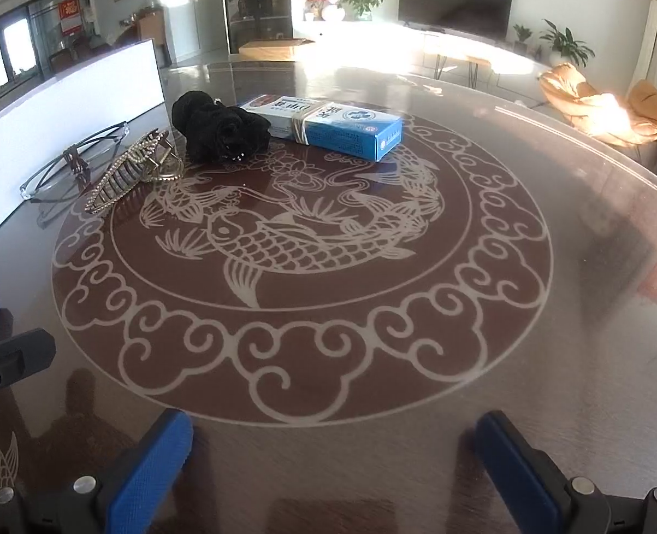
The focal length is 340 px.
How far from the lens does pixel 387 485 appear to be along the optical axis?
93 mm

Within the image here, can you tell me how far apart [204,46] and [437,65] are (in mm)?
3125

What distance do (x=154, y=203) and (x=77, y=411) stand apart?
147 mm

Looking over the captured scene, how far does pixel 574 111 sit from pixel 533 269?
176.9cm

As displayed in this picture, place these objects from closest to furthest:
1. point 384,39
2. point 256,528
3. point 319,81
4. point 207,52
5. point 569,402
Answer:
1. point 256,528
2. point 569,402
3. point 319,81
4. point 384,39
5. point 207,52

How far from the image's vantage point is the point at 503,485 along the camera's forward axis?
2.91 inches

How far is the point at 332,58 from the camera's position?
260.8 cm

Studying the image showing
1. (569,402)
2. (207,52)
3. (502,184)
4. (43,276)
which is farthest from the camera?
(207,52)

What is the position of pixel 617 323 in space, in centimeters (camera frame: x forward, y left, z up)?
(13.6, -16.4, -2.5)

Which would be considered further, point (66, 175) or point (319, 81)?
point (319, 81)

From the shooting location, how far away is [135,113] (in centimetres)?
35.6

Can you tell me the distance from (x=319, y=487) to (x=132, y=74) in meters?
0.467

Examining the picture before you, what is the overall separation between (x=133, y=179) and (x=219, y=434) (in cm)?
20.4

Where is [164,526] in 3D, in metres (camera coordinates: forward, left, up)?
(0.079, 0.058, -0.086)

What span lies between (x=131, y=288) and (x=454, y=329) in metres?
0.159

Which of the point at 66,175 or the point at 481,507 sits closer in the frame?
the point at 481,507

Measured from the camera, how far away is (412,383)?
11.9 cm

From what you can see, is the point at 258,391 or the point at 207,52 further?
the point at 207,52

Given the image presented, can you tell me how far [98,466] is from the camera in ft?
0.300

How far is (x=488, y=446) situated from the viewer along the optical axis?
90 millimetres

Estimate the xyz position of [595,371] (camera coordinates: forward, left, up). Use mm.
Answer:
(117, -128, -44)

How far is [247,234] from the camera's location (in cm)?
17.9

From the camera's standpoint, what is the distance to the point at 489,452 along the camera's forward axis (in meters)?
0.088
